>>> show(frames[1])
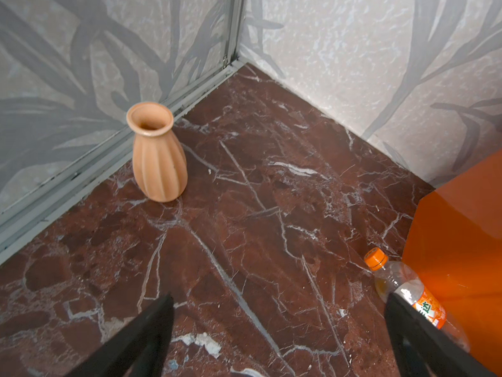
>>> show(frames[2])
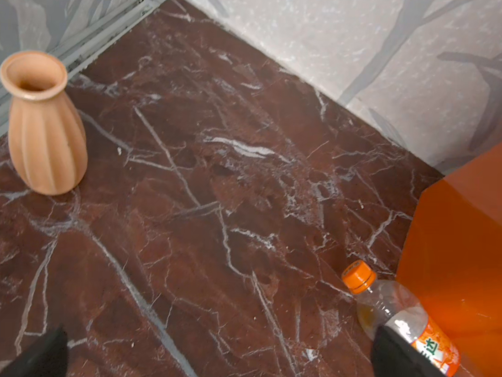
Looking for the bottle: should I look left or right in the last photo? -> Right.
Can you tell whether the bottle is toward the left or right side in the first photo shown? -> Right.
